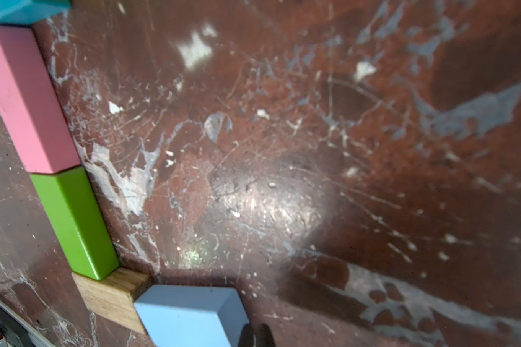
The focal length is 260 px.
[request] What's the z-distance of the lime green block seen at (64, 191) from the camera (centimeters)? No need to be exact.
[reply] The depth is 13 cm.
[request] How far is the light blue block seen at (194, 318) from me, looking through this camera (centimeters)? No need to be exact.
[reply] Around 11 cm.
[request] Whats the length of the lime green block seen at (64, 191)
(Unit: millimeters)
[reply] I'd say 60 mm.
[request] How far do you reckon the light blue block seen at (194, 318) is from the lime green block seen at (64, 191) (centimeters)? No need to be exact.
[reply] ~9 cm
